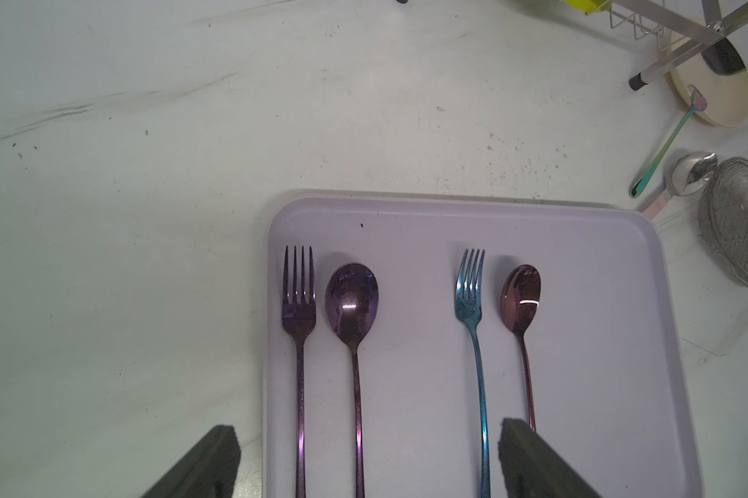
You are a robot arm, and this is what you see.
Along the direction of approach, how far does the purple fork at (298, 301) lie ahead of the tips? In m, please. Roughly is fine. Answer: 0.12 meters along the approach axis.
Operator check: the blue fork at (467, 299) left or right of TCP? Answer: Hmm, right.
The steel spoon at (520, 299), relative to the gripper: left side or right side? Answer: Right, no doubt.
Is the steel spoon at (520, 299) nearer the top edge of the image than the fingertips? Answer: Yes.
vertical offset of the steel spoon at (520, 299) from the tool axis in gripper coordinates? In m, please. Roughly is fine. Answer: It's 0.06 meters down in the gripper's frame.
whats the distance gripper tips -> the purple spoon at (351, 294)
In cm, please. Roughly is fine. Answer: I'd put it at 13 centimeters.
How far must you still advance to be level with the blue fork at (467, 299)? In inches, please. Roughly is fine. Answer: About 6 inches, forward only.
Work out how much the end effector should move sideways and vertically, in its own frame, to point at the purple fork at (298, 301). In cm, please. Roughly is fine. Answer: Go 3 centimeters left and 4 centimeters down.
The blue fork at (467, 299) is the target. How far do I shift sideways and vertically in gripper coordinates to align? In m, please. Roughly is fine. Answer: It's 0.10 meters right and 0.06 meters down.
